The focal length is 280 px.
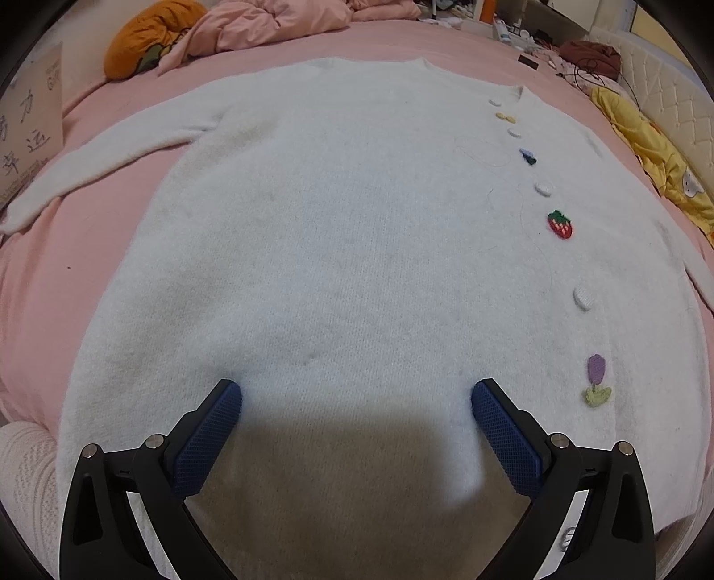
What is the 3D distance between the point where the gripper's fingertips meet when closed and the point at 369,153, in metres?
0.13

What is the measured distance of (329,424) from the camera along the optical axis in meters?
0.09

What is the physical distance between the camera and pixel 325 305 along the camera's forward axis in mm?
106

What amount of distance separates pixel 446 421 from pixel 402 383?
2.2cm

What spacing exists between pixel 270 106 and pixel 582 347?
266mm

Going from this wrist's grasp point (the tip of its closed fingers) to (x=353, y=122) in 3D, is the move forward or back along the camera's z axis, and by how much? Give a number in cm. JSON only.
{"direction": "forward", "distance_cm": 3.6}

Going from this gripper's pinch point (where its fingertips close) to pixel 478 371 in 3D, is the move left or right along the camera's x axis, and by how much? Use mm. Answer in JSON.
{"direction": "right", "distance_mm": 48}

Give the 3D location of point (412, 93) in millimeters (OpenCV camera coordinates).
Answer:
(54, -202, 203)

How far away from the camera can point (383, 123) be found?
6.62 inches

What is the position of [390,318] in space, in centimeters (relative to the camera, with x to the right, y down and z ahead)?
(1.3, 0.6, 10.6)

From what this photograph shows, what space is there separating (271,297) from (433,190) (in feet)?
0.34

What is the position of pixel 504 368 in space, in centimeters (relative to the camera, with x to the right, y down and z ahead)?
(6.0, 2.6, 9.8)

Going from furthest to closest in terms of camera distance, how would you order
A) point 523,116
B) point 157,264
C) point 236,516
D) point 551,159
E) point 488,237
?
point 523,116 → point 551,159 → point 488,237 → point 157,264 → point 236,516

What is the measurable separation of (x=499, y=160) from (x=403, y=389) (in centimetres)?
17.4

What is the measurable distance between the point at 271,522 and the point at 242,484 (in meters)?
0.02

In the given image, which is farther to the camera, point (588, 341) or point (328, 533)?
point (588, 341)

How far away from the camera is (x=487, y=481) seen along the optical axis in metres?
0.08

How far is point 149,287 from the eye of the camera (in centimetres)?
9.5

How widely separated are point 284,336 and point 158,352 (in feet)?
0.18

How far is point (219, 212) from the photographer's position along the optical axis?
11.7 centimetres

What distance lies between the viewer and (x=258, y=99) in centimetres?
18.0

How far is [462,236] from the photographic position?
0.409 ft

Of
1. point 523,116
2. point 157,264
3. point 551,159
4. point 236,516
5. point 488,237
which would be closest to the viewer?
point 236,516

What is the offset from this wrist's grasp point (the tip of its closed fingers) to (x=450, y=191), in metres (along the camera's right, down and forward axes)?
(0.053, -0.098, 0.008)

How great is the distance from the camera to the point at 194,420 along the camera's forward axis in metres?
0.07

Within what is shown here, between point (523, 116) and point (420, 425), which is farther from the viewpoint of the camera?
point (523, 116)
